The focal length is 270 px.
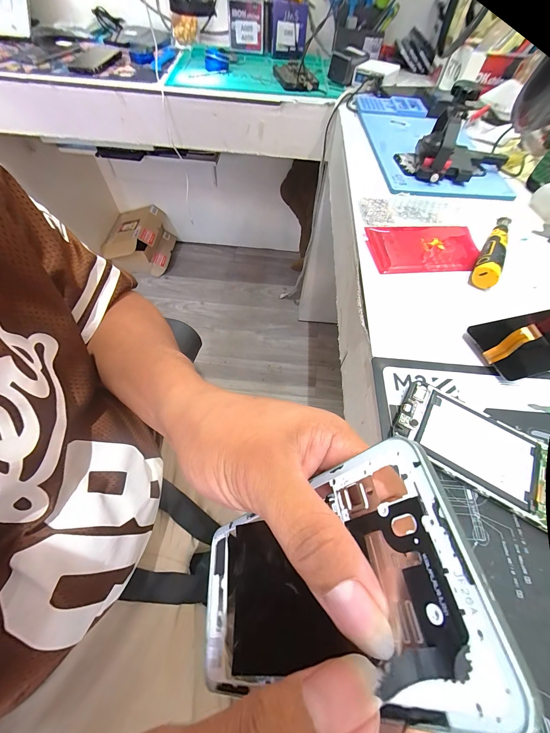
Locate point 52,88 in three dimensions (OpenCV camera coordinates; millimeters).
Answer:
(-506, -632, 622)

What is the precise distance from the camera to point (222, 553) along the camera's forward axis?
0.599 feet

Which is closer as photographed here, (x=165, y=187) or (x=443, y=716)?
(x=443, y=716)

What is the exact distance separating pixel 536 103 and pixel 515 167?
1.932 ft

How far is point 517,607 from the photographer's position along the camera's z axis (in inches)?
7.48

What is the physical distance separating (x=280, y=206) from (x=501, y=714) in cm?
140.1

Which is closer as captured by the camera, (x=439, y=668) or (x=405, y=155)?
(x=439, y=668)

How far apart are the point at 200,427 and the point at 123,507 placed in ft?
0.59

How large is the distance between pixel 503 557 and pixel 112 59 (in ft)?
3.78

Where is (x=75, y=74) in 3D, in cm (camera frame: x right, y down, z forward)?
(-44.3, -65.0, 60.9)

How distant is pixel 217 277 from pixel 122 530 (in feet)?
4.45

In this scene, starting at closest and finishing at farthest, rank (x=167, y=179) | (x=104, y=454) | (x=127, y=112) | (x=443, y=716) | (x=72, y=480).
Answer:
(x=443, y=716)
(x=72, y=480)
(x=104, y=454)
(x=127, y=112)
(x=167, y=179)

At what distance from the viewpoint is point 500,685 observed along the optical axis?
66mm

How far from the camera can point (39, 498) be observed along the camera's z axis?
20.1 centimetres

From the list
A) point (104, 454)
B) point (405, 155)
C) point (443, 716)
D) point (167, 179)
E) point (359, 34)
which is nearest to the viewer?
point (443, 716)

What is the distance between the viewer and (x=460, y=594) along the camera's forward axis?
0.254ft

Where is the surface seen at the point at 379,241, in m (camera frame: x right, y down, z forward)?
(0.145, -0.173, 0.380)

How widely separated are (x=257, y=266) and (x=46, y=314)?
1.40 m

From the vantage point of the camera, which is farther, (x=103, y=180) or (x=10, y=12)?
(x=103, y=180)

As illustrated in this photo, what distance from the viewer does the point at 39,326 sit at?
201 mm

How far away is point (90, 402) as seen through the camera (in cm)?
25.4

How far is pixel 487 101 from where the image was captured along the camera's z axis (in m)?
0.62

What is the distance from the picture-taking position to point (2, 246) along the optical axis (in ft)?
0.53
